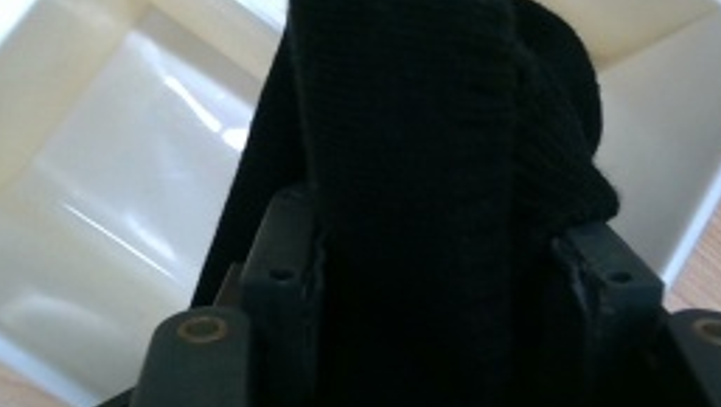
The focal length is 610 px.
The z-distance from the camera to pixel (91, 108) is 15.4 cm.
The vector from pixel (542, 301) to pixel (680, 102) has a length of 6.8 cm.
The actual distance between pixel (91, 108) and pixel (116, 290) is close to 4.7 cm.
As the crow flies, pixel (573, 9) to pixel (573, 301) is 11.2 cm.
